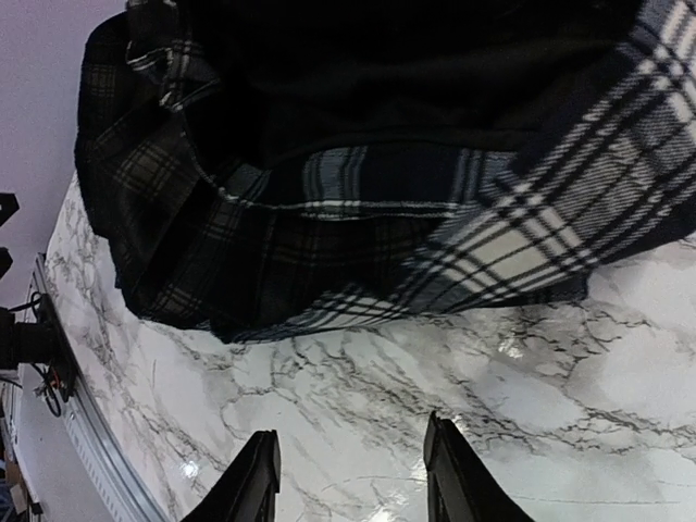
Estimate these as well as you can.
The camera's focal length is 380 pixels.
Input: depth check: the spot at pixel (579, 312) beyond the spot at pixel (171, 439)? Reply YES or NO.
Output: NO
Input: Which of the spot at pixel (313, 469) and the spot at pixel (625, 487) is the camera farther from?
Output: spot at pixel (313, 469)
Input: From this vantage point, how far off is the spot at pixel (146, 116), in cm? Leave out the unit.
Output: 25.8
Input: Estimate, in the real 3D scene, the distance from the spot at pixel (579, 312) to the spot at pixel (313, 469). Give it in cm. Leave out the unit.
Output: 18.1
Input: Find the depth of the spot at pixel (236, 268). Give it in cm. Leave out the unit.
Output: 21.9
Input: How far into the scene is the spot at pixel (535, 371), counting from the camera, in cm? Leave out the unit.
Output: 16.3
